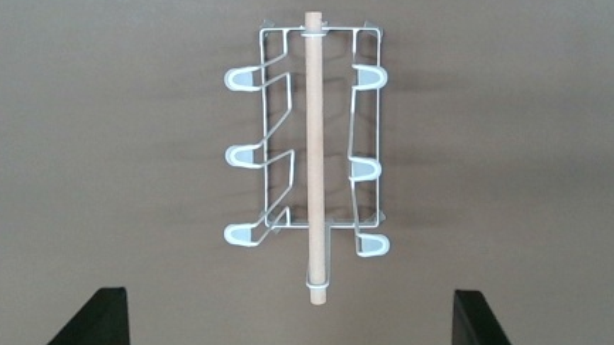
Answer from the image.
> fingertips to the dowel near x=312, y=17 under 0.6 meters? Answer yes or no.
yes
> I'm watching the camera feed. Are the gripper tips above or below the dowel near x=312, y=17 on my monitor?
below
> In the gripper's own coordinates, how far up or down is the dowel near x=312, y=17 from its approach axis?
up: 0.115 meters
